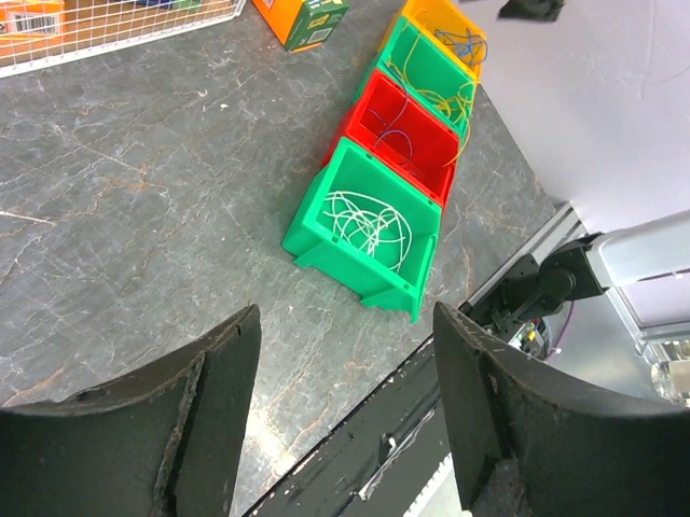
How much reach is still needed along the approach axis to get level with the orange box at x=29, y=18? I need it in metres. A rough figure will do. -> 0.29
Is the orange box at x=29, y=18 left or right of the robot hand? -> left
